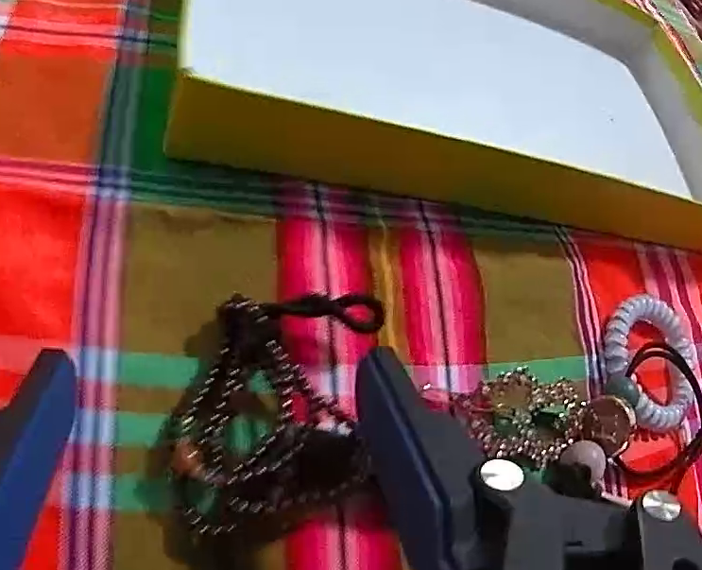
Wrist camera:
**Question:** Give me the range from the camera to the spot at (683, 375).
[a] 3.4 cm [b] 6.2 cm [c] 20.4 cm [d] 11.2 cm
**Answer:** [c] 20.4 cm

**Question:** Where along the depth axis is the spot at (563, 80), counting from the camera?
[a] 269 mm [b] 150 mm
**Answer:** [a] 269 mm

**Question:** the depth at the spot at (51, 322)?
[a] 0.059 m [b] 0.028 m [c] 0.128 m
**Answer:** [c] 0.128 m

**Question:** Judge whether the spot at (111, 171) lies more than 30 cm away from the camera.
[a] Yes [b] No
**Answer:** [b] No

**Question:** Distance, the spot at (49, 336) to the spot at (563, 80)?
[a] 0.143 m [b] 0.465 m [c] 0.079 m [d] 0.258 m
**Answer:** [d] 0.258 m

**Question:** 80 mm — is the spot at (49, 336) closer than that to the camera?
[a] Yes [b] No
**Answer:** [b] No

